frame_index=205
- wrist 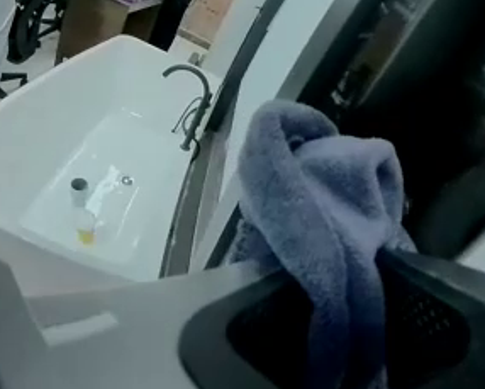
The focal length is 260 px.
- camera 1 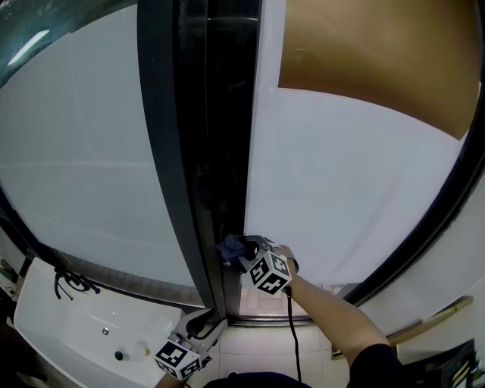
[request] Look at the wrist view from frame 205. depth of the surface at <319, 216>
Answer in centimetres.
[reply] 9.3
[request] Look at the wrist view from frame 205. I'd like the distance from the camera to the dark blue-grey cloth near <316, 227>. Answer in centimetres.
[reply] 9.2
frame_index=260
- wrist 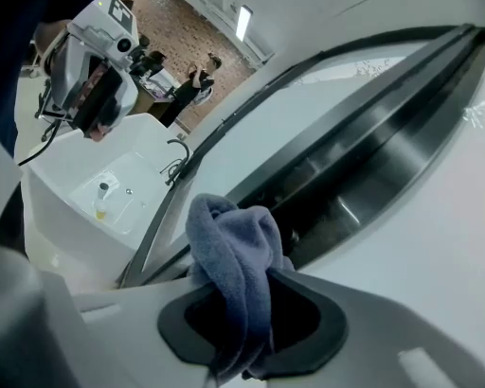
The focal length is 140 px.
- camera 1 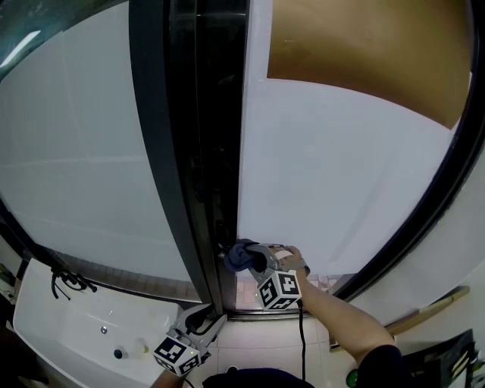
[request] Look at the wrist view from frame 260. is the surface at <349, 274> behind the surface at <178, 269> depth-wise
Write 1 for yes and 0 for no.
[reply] 0
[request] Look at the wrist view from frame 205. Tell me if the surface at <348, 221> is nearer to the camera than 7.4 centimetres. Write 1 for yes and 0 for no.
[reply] 0
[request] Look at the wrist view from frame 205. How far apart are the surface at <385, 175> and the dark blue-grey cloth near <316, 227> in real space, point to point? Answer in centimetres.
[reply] 4.0
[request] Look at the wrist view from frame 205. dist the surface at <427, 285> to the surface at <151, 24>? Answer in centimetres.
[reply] 265.0
